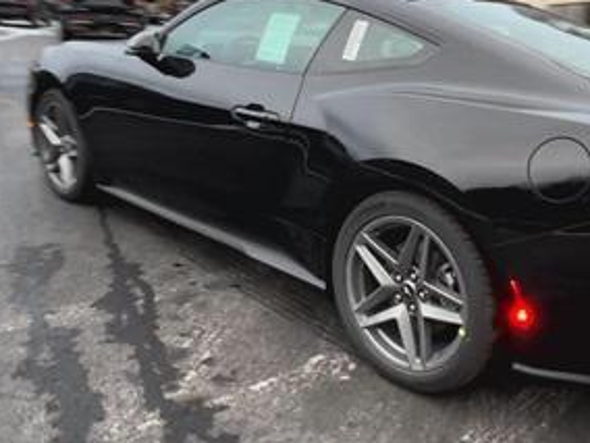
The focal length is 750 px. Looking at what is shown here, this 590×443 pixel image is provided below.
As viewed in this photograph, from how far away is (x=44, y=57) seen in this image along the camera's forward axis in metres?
4.62

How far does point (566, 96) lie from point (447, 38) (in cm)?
52

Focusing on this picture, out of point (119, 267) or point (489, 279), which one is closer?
point (489, 279)

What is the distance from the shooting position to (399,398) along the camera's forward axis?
2482 millimetres

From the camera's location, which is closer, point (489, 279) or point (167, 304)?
point (489, 279)

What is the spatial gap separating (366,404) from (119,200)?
253 cm

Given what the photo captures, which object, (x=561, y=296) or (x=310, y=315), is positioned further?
(x=310, y=315)

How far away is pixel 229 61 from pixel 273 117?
1.68ft

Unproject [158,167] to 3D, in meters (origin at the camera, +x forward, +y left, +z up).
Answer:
(3.59, 0.61, 0.25)

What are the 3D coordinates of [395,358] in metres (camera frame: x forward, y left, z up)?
(2.54, -0.35, -0.47)

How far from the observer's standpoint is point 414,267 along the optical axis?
2.46 metres

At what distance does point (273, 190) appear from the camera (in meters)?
2.92

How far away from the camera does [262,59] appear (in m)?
3.11

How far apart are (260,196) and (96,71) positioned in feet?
5.06

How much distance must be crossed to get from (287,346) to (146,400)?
564mm

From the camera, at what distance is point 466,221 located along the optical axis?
2.22m

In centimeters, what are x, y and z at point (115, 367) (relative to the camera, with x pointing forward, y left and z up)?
(273, 60, -50)

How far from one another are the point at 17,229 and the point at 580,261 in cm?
311

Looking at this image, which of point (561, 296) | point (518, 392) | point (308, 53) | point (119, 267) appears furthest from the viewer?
point (119, 267)

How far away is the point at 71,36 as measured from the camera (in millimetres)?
16995

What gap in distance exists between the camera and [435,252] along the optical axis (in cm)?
239

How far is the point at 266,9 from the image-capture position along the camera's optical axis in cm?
325

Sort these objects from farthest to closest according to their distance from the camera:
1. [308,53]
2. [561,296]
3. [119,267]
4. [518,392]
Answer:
1. [119,267]
2. [308,53]
3. [518,392]
4. [561,296]
